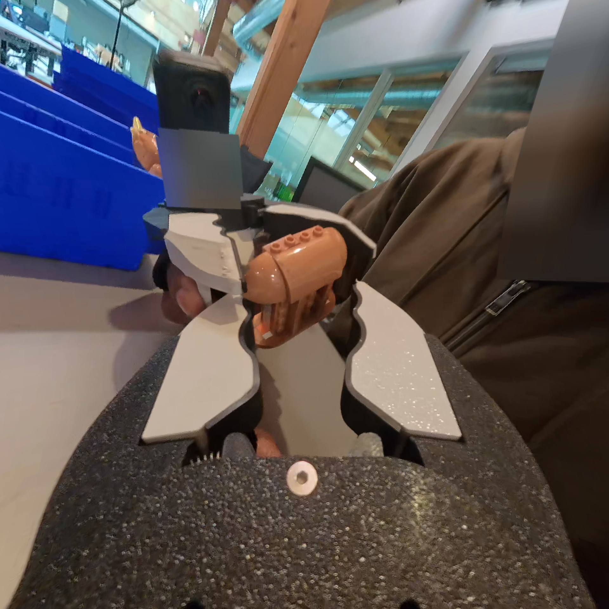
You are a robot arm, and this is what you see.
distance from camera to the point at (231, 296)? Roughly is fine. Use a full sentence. The range from the camera to the point at (231, 296) is 11 cm.
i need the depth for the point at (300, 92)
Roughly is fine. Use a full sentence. From the lens, the point at (300, 92) is about 456 cm away.
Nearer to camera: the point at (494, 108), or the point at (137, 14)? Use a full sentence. Of the two, the point at (494, 108) and the point at (137, 14), the one nearest the camera is the point at (494, 108).
